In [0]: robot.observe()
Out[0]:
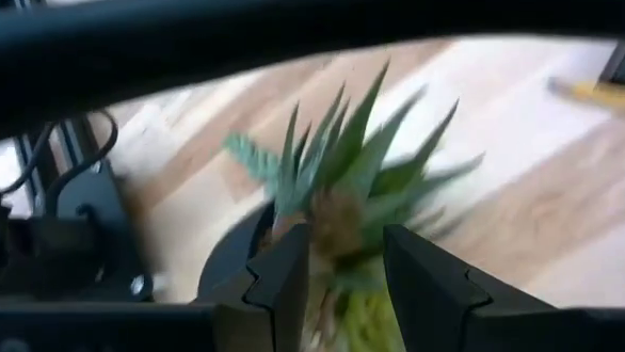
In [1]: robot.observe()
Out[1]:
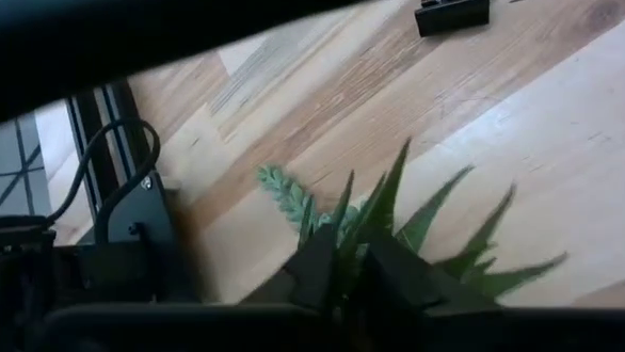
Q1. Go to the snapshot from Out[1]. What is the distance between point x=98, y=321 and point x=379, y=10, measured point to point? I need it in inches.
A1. 8.0 in

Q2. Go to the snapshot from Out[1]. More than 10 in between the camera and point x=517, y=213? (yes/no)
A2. No

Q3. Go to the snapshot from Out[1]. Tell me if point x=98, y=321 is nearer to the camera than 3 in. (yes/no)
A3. Yes

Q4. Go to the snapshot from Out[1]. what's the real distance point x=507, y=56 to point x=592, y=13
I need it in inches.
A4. 1.3 in

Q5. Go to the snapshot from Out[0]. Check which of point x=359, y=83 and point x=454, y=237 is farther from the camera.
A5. Point x=359, y=83

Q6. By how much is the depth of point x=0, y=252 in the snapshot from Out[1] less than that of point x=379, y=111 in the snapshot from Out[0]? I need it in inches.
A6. 2.3 in

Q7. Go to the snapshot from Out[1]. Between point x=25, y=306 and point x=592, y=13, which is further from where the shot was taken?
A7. Point x=25, y=306

